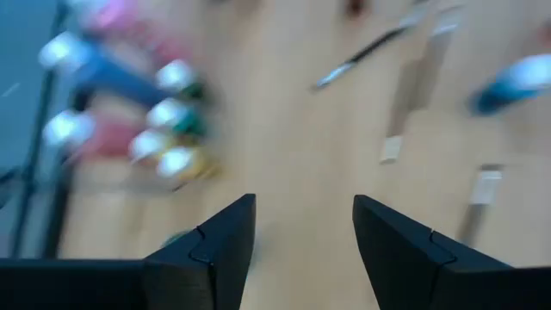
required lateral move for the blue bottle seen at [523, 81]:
right
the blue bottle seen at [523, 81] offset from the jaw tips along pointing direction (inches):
6.5
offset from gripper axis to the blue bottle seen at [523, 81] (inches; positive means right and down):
(8.4, -1.4)
